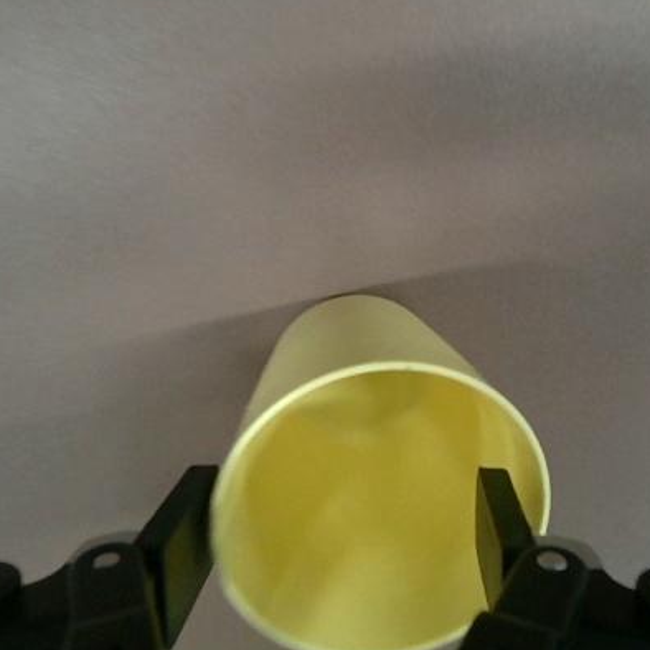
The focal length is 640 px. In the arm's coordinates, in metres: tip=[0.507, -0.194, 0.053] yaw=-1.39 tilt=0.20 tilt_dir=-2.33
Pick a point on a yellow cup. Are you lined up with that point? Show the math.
Yellow cup: at (345, 494)
Going straight down, the gripper lands at: (337, 426)
Gap right in the image: about 0.001 m
Gap up in the image: about -0.009 m
Image right, in the arm's axes = (cos(yaw), sin(yaw)) = (cos(-1.39), sin(-1.39)) = (0.180, -0.984)
Image up, in the arm's axes = (-sin(yaw), cos(yaw)) = (0.984, 0.180)
Move = gap right * image right + gap up * image up = 0.001 * (0.180, -0.984) + (-0.009) * (0.984, 0.180) = (-0.009, -0.003) m
Target = tip + move = (0.507, -0.194) + (-0.009, -0.003) = (0.498, -0.197) m
Length of the move = sqrt((-0.009)^2 + (-0.003)^2) = 0.009 m
Lined up (within 0.02 m)? 0.009 < 0.02, so yes
